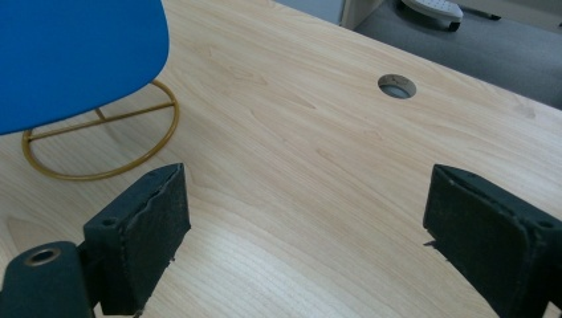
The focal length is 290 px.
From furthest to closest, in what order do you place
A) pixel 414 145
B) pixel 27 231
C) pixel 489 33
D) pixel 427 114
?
1. pixel 489 33
2. pixel 427 114
3. pixel 414 145
4. pixel 27 231

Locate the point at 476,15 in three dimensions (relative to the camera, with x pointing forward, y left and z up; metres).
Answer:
(1.759, -1.207, 0.884)

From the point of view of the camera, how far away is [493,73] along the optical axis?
1.408m

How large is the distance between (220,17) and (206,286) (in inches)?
16.15

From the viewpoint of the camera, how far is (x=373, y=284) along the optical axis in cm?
22.4

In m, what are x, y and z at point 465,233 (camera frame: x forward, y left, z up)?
(0.077, -0.050, -0.020)

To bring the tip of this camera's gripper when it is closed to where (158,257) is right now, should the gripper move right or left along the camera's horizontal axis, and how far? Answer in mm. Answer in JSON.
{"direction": "left", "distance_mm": 41}

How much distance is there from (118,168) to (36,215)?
75 millimetres

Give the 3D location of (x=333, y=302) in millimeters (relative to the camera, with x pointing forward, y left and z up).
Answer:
(216, -40, -108)

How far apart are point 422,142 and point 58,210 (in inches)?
14.32

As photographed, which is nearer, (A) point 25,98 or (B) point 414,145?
(A) point 25,98

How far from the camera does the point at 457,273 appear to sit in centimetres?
23.2

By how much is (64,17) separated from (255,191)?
0.184 meters

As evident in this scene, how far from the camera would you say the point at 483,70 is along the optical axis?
1.415 meters

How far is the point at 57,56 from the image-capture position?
0.468 feet

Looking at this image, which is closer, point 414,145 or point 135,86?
point 135,86

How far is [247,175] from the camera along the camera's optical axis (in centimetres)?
28.2

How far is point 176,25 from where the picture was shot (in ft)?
1.459

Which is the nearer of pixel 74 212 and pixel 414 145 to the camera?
pixel 74 212

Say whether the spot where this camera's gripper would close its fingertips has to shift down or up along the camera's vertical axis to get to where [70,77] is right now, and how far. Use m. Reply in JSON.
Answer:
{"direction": "up", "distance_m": 0.048}

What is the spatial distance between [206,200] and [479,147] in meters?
0.295

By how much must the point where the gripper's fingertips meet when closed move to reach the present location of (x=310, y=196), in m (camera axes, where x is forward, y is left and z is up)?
(0.158, -0.020, -0.029)

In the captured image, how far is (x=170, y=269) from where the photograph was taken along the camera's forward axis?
0.742 feet

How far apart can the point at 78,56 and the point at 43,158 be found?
19.9cm

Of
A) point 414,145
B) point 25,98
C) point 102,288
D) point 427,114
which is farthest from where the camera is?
point 427,114

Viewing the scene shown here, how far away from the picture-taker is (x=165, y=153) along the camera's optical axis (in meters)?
0.295

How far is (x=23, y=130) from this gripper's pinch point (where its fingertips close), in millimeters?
133
